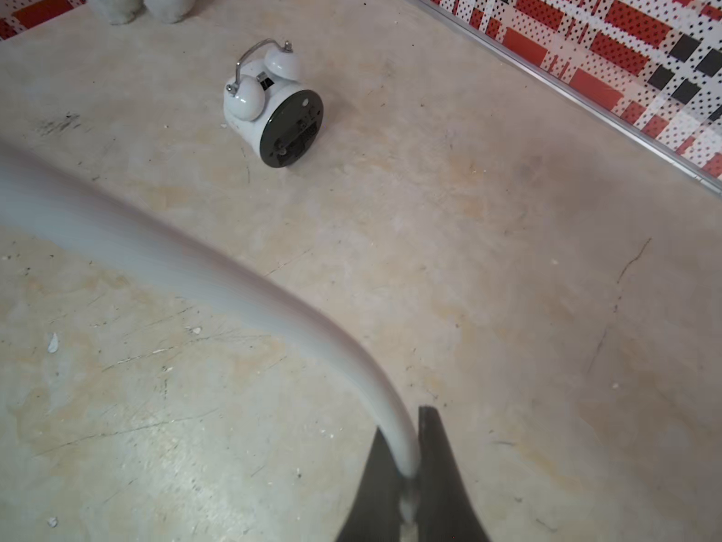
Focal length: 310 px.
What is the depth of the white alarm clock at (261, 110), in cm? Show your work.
Physical size ≈ 7.4 cm
Edge pixels: (231, 127), (304, 87)
Size in the image = √((304 - 231)² + (127 - 87)²) = 83 px
Distance from the camera = focal length × physical size / size in the image = 310 × 7.4 / 83 = 27.6 cm
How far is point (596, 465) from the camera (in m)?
0.24
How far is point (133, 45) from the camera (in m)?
0.41
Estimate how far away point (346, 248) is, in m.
0.30
